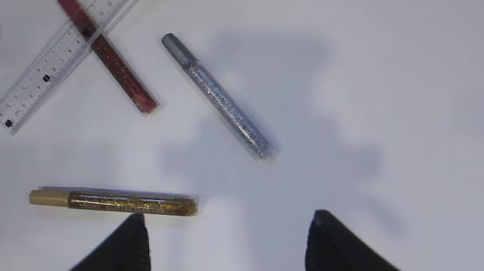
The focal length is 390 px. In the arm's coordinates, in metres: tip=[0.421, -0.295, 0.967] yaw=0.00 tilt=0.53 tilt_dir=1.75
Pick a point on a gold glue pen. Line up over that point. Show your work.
Gold glue pen: pixel (116, 201)
Spot straight below the gripper: (246, 196)
Offset right in the picture ~ -0.098 m
Offset up in the picture ~ -0.003 m
Picture right, in the arm's axes = (cos(yaw), sin(yaw)) = (cos(0.00), sin(0.00)) = (1.000, 0.000)
Picture up, in the arm's axes = (-sin(yaw), cos(yaw)) = (0.000, 1.000)
Move = offset right * picture right + offset up * picture up = -0.098 * (1.000, 0.000) + (-0.003) * (0.000, 1.000) = (-0.098, -0.003) m
Goal = tip + move = (0.421, -0.295) + (-0.098, -0.003) = (0.323, -0.298) m
Distance to move = sqrt((-0.098)**2 + (-0.003)**2) = 0.098 m
Already lined up (within 0.02 m)? 0.098 >= 0.02, so no
